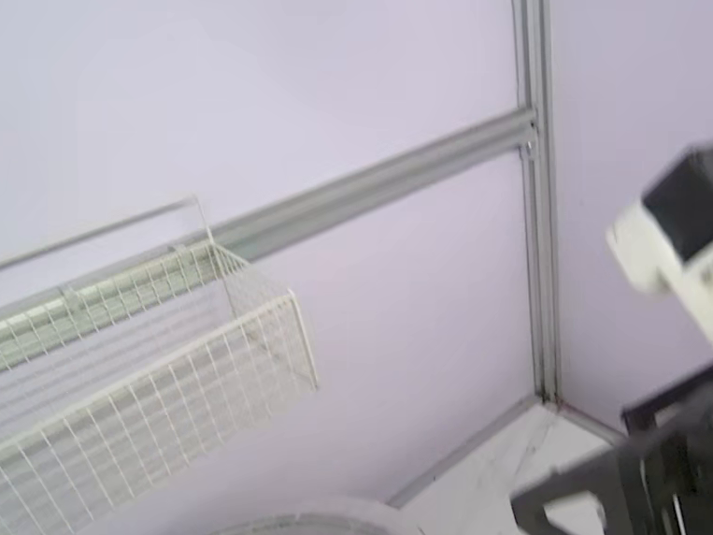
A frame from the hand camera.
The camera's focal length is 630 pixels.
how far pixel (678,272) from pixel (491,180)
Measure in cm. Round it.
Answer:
Around 60 cm.
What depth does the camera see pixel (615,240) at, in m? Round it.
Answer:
The depth is 0.23 m.
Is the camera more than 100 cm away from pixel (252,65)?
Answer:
nope
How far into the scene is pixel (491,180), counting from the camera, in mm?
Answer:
About 802 mm.
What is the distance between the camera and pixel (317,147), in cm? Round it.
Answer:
Looks like 65 cm.
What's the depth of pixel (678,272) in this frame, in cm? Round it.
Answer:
About 21 cm from the camera.
